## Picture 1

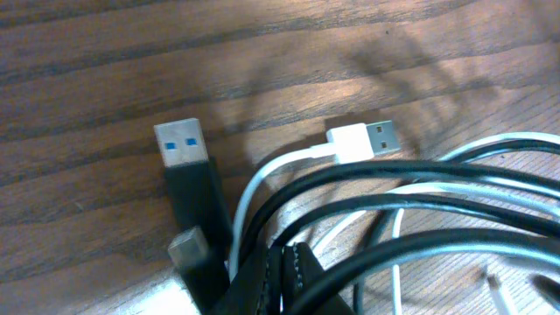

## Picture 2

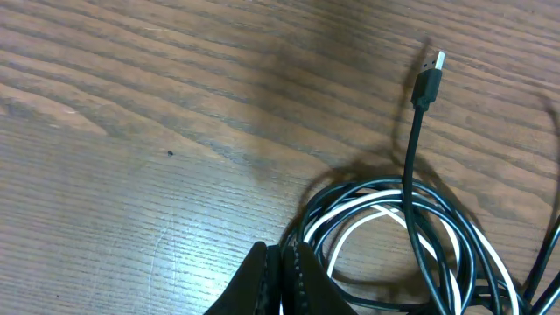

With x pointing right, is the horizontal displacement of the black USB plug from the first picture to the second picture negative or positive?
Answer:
positive
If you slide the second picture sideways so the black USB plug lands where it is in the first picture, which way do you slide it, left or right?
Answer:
left
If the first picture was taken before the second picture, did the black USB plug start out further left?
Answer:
yes
